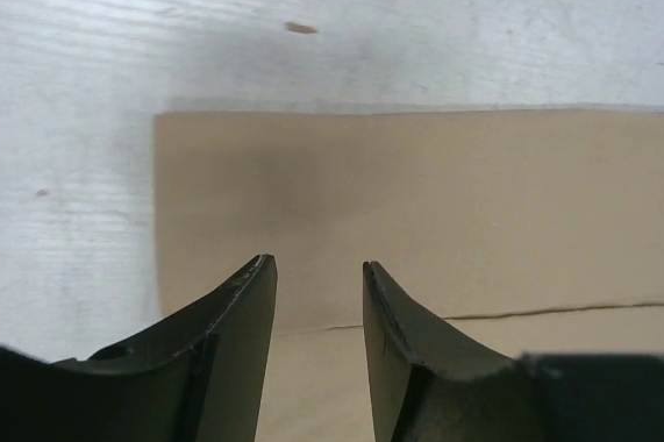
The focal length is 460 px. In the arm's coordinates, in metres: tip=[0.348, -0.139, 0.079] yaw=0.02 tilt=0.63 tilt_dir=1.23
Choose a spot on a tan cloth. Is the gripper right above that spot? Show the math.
Tan cloth: at (493, 212)
Where the gripper would land: (288, 213)
Offset right in the image ~ 0.106 m
Offset up in the image ~ -0.006 m
Image right, in the arm's axes = (cos(yaw), sin(yaw)) = (cos(0.02), sin(0.02)) = (1.000, 0.020)
Image up, in the arm's axes = (-sin(yaw), cos(yaw)) = (-0.020, 1.000)
Move = offset right * image right + offset up * image up = 0.106 * (1.000, 0.020) + (-0.006) * (-0.020, 1.000) = (0.106, -0.004) m
New position = tip + move = (0.348, -0.139) + (0.106, -0.004) = (0.454, -0.143) m
Length of the move = sqrt(0.106**2 + (-0.004)**2) = 0.106 m
Lined up (within 0.02 m)? 0.106 >= 0.02, so no
